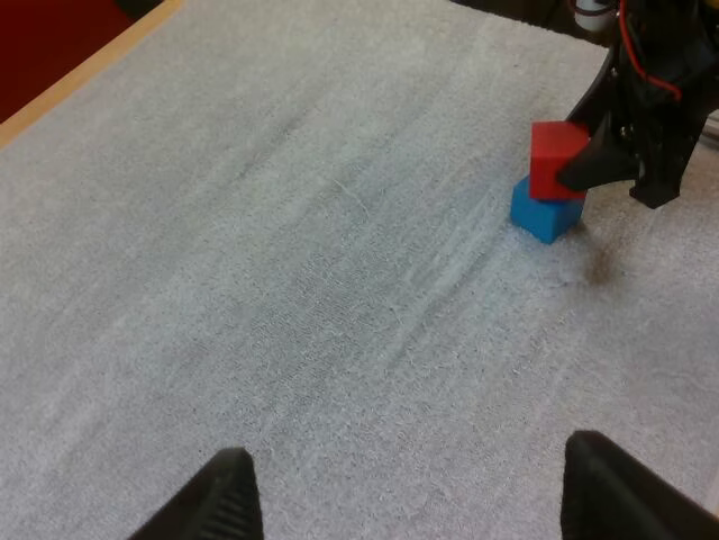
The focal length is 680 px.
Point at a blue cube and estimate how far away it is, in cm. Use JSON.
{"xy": [547, 219], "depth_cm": 51.0}
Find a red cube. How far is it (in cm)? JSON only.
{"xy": [557, 141], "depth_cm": 47.1}
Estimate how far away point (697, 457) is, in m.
0.425
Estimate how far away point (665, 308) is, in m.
0.490
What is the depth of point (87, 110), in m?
0.669
